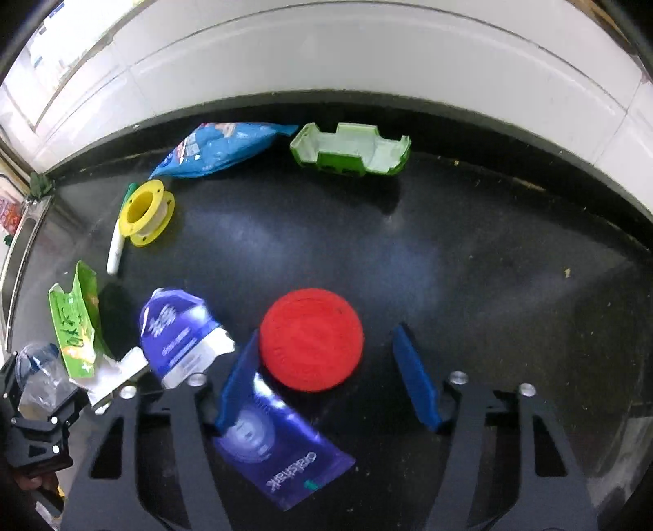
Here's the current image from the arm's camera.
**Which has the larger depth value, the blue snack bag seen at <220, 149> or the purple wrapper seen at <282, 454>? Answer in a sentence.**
That's the blue snack bag.

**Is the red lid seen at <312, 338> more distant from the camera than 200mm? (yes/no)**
no

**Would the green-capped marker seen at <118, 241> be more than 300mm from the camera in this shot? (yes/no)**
no

